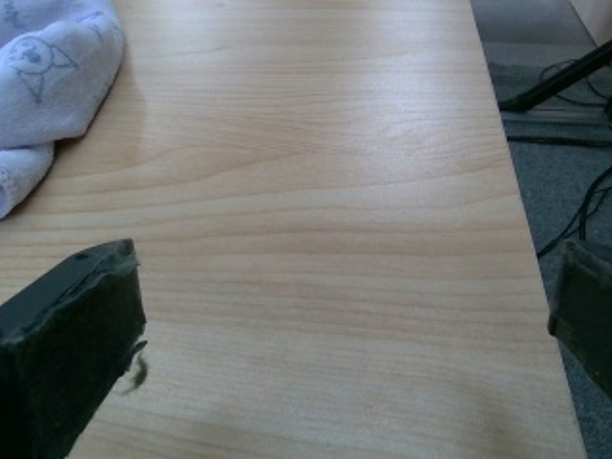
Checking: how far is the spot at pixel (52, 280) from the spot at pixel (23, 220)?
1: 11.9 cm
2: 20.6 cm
1
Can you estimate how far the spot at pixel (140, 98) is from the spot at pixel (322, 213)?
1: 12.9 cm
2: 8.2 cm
1
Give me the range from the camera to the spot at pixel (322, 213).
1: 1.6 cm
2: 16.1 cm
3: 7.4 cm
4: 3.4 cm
2
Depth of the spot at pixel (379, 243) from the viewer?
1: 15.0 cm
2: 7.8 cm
1
